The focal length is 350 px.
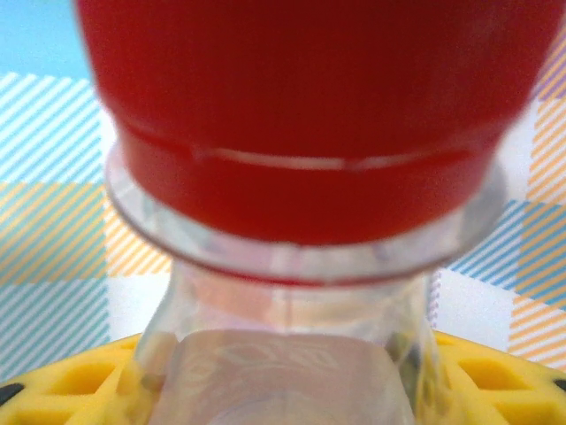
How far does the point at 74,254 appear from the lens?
0.310 metres

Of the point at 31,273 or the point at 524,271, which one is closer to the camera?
the point at 31,273

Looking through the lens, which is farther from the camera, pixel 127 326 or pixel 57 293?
pixel 127 326

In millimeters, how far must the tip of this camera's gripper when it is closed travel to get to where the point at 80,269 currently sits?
286

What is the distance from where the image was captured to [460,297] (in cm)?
39.2

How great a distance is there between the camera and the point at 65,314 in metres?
0.314

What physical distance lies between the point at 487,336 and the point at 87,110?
445 mm

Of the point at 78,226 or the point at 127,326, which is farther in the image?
the point at 127,326

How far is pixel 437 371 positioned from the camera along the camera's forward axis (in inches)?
2.64

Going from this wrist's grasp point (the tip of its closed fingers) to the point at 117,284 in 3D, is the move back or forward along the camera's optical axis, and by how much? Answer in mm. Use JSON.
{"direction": "forward", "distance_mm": 233}

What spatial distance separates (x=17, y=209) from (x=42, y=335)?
115mm

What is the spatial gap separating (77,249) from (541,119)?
1.409 ft

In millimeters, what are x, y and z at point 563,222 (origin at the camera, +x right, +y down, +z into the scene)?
(242, 8, 292)

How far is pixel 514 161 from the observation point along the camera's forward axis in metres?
0.330

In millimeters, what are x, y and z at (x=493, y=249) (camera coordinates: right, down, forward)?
(220, 36, 354)

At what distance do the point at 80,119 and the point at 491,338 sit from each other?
447 mm

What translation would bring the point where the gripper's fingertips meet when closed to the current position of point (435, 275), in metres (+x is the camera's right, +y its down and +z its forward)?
(0.191, 0.041, 0.331)

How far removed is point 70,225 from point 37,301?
0.073 m

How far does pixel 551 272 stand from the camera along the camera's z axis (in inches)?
11.86

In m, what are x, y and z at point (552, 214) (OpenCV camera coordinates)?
(0.238, 0.001, 0.300)

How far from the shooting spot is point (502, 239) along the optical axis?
34.4 cm

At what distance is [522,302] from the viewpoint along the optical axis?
12.82 inches

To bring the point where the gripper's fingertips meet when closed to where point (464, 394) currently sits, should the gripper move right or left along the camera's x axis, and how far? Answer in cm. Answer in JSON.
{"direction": "right", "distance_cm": 3.0}

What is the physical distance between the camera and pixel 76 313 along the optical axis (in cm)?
31.7

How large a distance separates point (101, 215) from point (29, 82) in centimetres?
12.0
